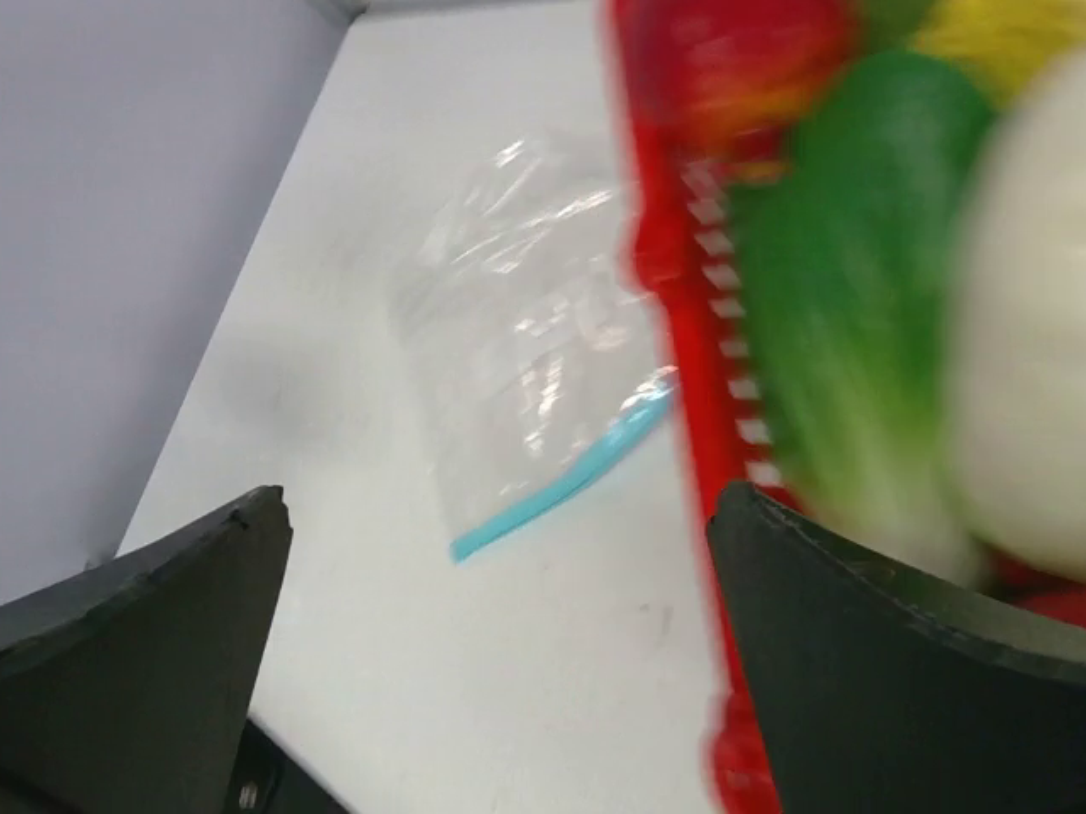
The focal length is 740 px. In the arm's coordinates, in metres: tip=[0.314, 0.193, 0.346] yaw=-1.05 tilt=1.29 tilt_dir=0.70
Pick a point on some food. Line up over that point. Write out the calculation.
Food: pixel (871, 289)
Spot straight below the gripper: (820, 618)
Offset right in the picture ≈ 0.069 m
Offset up in the picture ≈ 0.076 m
Picture right, in the arm's axes = (cos(yaw), sin(yaw)) = (cos(-1.05), sin(-1.05)) = (0.498, -0.867)
Picture up, in the arm's axes = (-sin(yaw), cos(yaw)) = (0.867, 0.498)
Move = offset right × picture right + offset up × picture up = 0.069 × (0.498, -0.867) + 0.076 × (0.867, 0.498) = (0.100, -0.022) m
New position = tip + move = (0.314, 0.193) + (0.100, -0.022) = (0.414, 0.171) m
Length of the move = √(0.100² + (-0.022)²) = 0.102 m
Lined up to begin with (within 0.02 m)? 0.102 ≥ 0.02, so no
